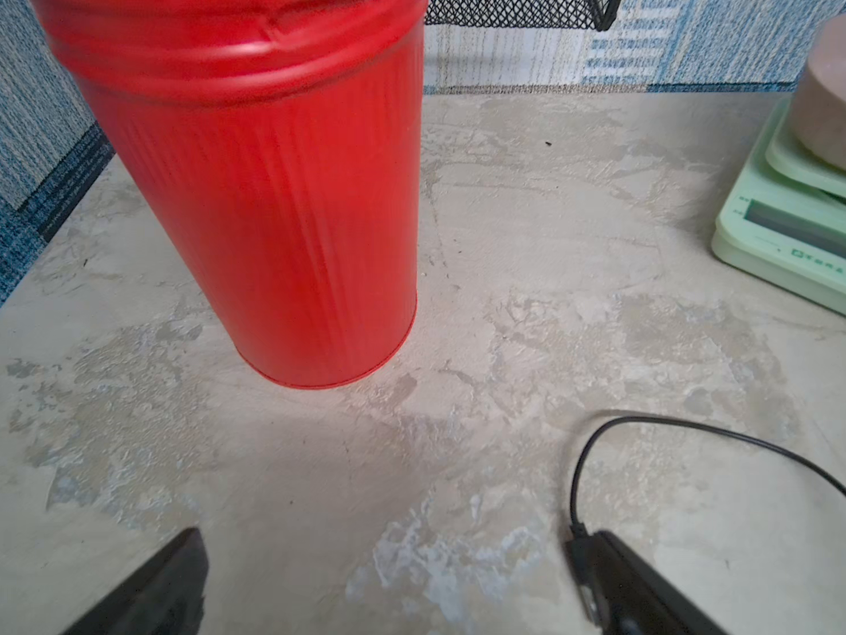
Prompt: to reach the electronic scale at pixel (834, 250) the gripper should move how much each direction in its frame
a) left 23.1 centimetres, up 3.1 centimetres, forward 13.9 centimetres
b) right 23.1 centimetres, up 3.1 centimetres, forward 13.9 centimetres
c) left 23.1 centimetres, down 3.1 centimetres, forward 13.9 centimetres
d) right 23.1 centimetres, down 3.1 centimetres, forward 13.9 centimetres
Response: b

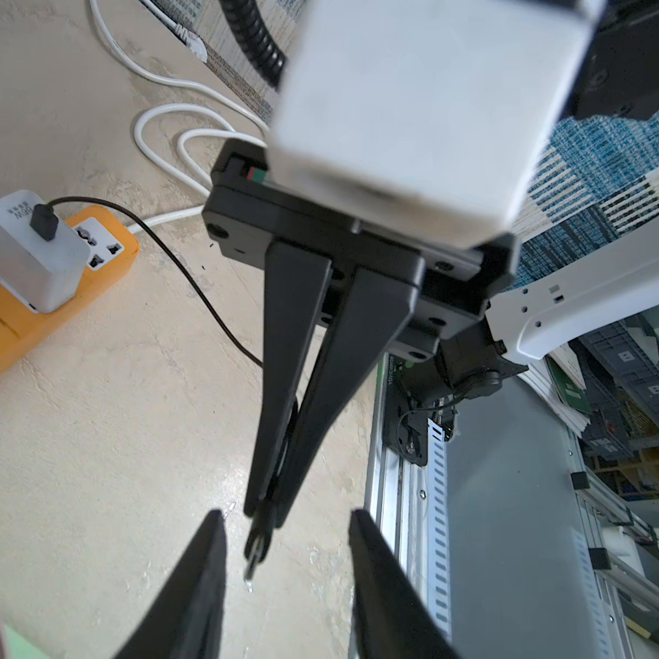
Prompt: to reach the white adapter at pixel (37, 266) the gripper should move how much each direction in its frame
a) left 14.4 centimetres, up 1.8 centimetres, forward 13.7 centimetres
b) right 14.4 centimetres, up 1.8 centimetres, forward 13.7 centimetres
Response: a

